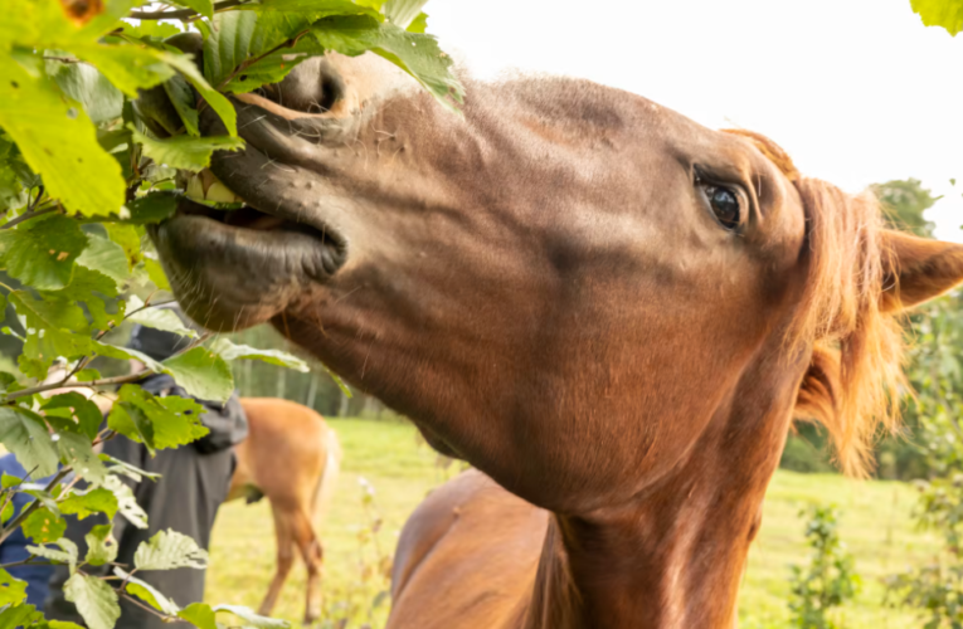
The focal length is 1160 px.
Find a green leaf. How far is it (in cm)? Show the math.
Pixel: (393, 50)
Edges: (319, 20), (462, 88)
Size in pixels = √((462 - 319)² + (88 - 20)²) = 158 px
Real size ≈ 10.7 cm
Distance = focal length · real size / size in pixels = 1160 · 10.7 / 158 = 78.6 cm
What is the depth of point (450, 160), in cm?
105.5
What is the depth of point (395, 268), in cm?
102.8
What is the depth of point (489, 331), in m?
1.115
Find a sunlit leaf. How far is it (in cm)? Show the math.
Pixel: (186, 150)
Edges: (144, 150), (243, 147)
Size in pixels = √((243 - 144)² + (150 - 147)²) = 99 px
Real size ≈ 6.5 cm
Distance = focal length · real size / size in pixels = 1160 · 6.5 / 99 = 76.2 cm
